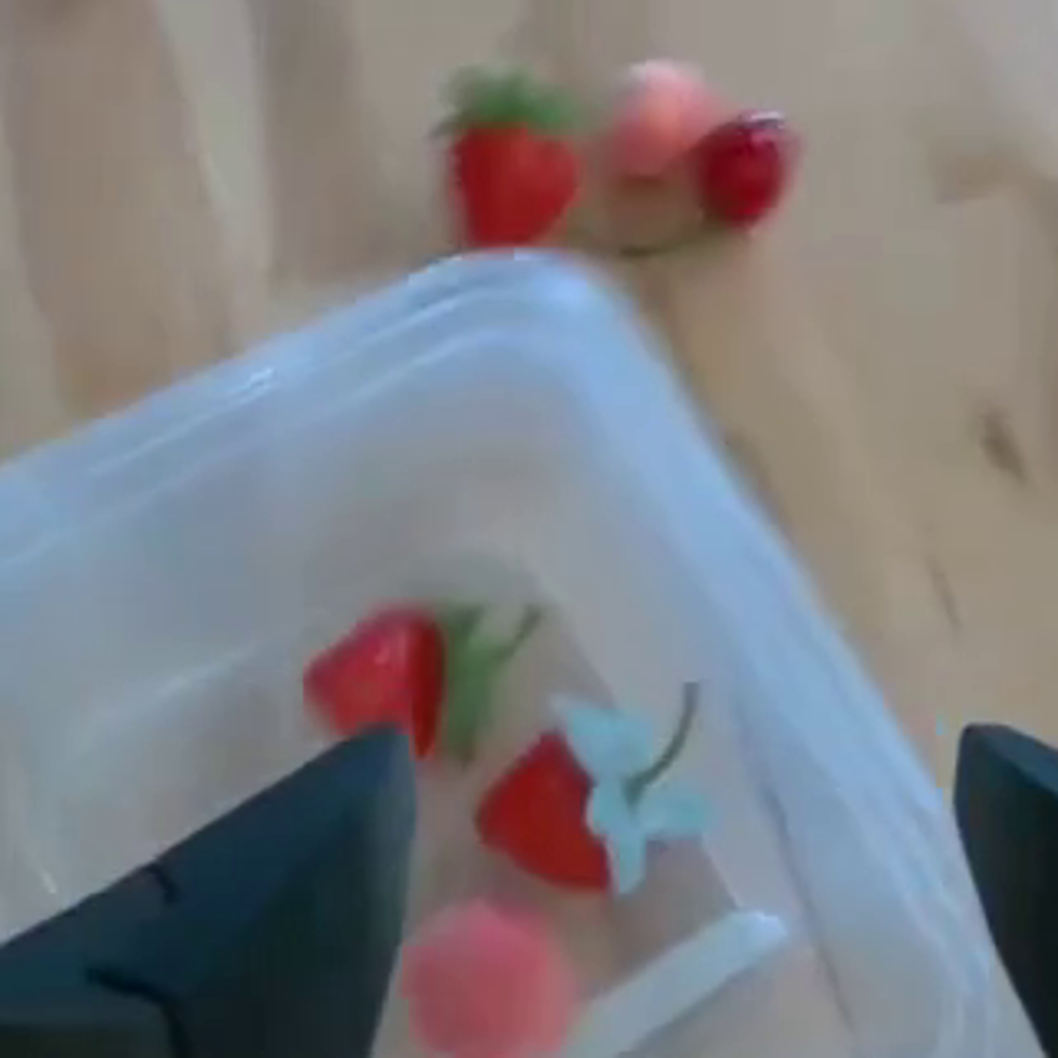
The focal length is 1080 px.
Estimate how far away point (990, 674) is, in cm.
24.9
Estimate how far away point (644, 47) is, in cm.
29.0
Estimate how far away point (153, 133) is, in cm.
27.1
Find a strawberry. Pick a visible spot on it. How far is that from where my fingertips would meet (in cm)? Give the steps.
Where the fingertips would meet: at (719, 768), depth ≈ 10.9 cm
Strawberry: at (512, 156), depth ≈ 24.7 cm
Forward = object depth − fingertip depth = 24.7 − 10.9 = 13.8 cm
Right of the fingertips ≈ -3.4 cm
Down from the fingertips ≈ -11.7 cm
Total distance = √(forward² + right² + down²) = √(13.8² + (-3.4)² + (-11.7)²) = 18.4 cm
